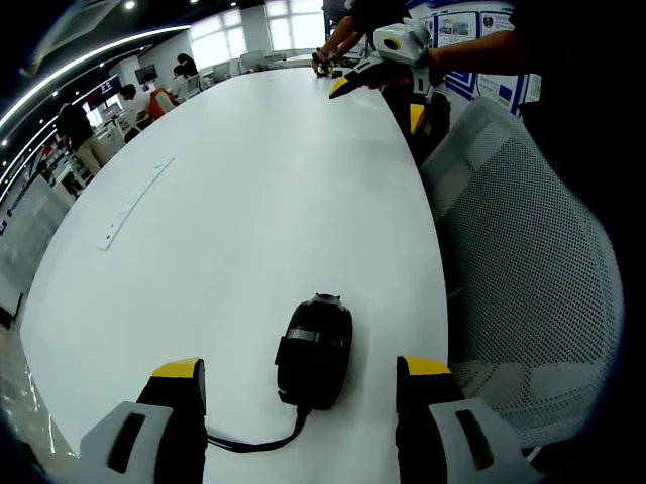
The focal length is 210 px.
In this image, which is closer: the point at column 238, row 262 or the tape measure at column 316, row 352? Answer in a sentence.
The tape measure at column 316, row 352 is closest.
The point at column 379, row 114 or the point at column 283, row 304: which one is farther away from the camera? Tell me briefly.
The point at column 379, row 114, by depth.
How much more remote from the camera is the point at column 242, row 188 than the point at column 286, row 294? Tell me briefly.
Looks like 10.3 centimetres.
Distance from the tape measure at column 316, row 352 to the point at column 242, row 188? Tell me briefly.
29.7 centimetres
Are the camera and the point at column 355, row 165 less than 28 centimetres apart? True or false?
False
